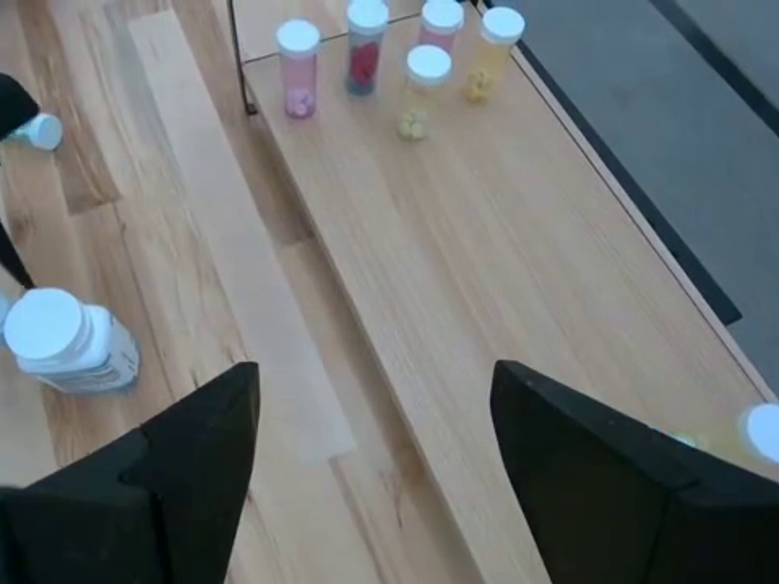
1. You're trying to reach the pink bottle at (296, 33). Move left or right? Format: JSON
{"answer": "left"}
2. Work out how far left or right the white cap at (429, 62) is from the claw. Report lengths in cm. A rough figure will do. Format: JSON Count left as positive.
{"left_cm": -5}
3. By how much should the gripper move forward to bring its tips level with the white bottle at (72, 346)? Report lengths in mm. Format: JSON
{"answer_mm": 146}
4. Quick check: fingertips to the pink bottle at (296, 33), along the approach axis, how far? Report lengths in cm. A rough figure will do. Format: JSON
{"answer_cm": 26}
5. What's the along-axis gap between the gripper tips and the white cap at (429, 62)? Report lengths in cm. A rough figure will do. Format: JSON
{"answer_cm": 25}
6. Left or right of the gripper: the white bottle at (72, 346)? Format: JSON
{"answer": "left"}
